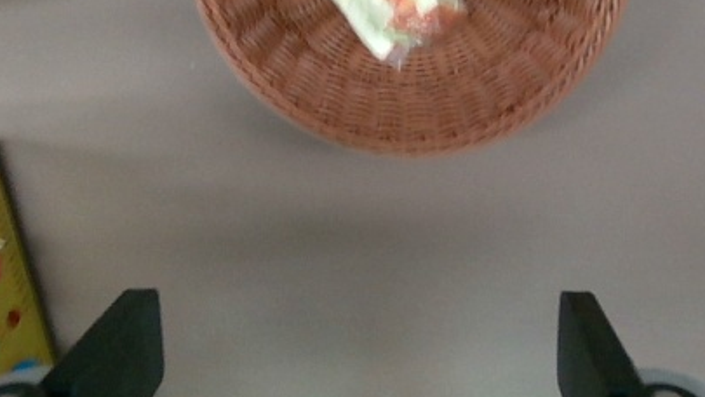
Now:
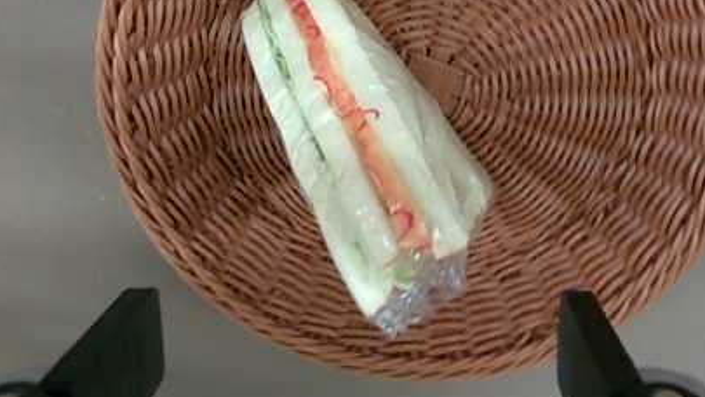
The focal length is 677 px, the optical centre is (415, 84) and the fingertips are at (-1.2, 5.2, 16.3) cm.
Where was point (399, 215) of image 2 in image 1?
out of view
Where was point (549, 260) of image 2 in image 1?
[516, 63]
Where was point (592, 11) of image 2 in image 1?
out of view
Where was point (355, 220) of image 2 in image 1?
[367, 4]
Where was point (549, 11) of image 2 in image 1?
out of view
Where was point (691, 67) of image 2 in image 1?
out of view
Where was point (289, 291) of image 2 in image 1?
[333, 105]
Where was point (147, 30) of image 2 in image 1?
out of view
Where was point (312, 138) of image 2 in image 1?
out of view
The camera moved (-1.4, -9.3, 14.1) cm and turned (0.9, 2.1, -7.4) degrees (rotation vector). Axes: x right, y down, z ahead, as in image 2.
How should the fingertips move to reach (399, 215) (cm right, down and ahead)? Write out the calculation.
Same point in image 1: out of view, so can't triangulate
Depth: about 24.1 cm
Right of the camera = (x - centre x) * depth / focal length = (399 - 415) * 24.1 / 677 = -0.6 cm
Down from the camera = (y - centre y) * depth / focal length = (215 - 84) * 24.1 / 677 = 4.7 cm
From the fingertips = (right, down, depth) - fingertips = (-0.6, 4.7, 24.1) - (-1.2, 5.2, 16.3) = (0.6, -0.5, 7.8) cm
Between the fingers? no
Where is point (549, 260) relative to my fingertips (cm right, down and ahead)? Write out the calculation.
Same point in image 1: (516, 63)
Lens distortion: small
With the camera's turn undone = (516, 63) rotated by (-0.9, -2.1, 7.4) degrees = (492, 85)
Disparity in y = 85 - 260 = -175 px
Pixels from centre = 85 - 84 = 1 px
Depth = (focal length * move down - pixels from centre * move ahead) / disparity = (677 * (-9.3) - 1 * 14.1) / (-175) = (-6296.1 - 14.1) / (-175) = -6310.2 / (-175) = 36.1 cm
Right of the camera = (x - centre x) * depth / focal length = (549 - 415) * 36.1 / 677 = 7.1 cm
Down from the camera = (y - centre y) * depth / focal length = (260 - 84) * 36.1 / 677 = 9.4 cm
From the fingertips = (right, down, depth) - fingertips = (7.1, 9.4, 36.1) - (-1.2, 5.2, 16.3) = (8.3, 4.2, 19.8) cm
Between the fingers? no
